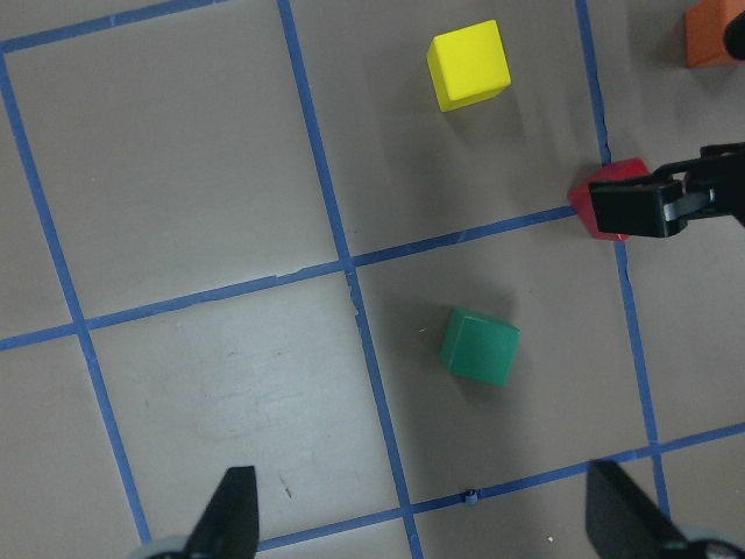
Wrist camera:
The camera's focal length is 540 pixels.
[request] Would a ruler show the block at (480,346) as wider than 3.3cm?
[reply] yes
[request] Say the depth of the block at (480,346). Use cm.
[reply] around 43.8cm
